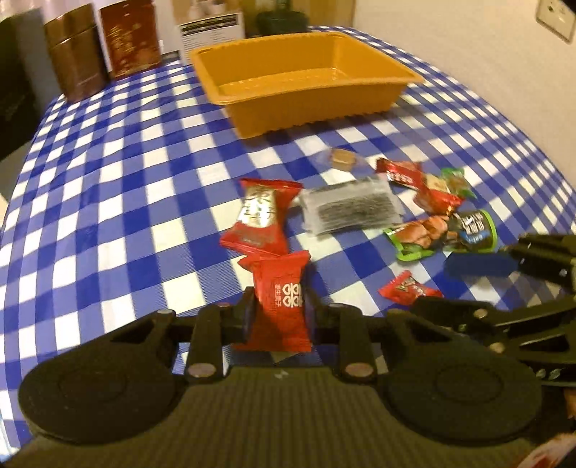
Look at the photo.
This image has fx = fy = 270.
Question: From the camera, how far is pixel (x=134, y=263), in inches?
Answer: Pixel (x=134, y=263) sits about 7.7in away.

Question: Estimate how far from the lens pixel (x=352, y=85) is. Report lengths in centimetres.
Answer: About 25.3cm.

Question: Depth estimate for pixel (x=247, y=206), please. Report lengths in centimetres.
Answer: I'd estimate 19.5cm.

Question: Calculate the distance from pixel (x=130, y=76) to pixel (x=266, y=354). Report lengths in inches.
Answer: They're about 22.2in apart.

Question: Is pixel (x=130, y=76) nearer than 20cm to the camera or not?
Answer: No.

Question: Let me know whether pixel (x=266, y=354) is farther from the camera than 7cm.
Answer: Yes.

